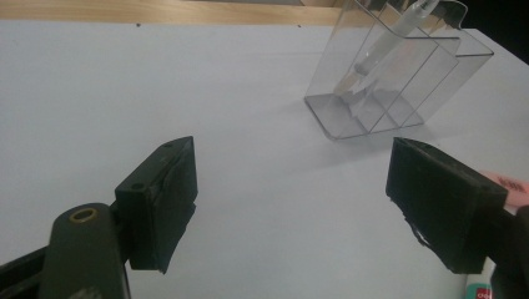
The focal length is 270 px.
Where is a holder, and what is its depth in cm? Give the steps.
Pixel: (392, 100)
Endpoints: (317, 69), (475, 69)
Apparent size = 475 - 317 = 158 px
Actual size: about 13.2 cm
Depth = focal length * actual size / apparent size = 270 * 13.2 / 158 = 22.6 cm
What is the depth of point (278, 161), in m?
0.213
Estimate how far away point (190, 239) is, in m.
0.161
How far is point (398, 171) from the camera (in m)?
0.091
